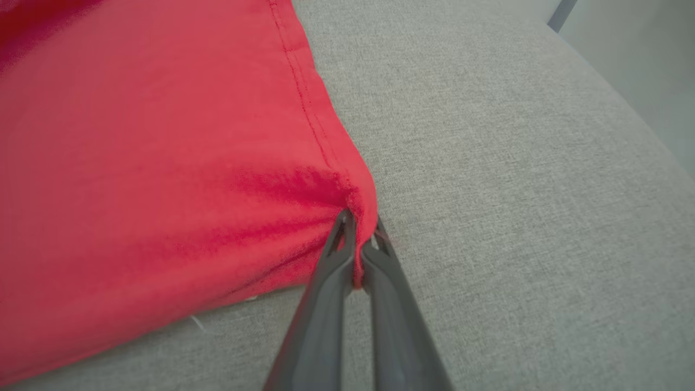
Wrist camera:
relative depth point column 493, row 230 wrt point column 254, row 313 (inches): 1.0
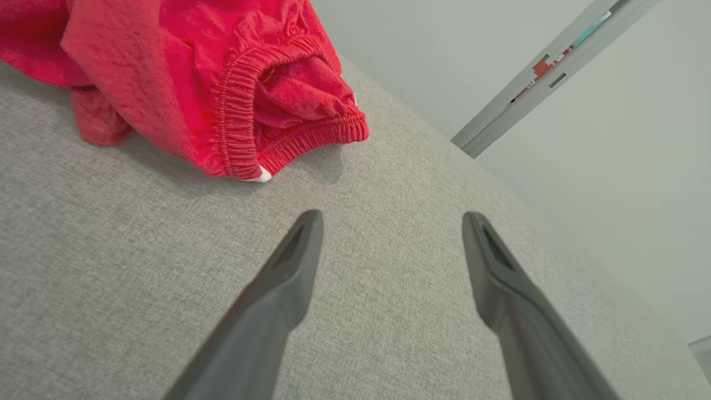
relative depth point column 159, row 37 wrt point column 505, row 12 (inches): -17.6
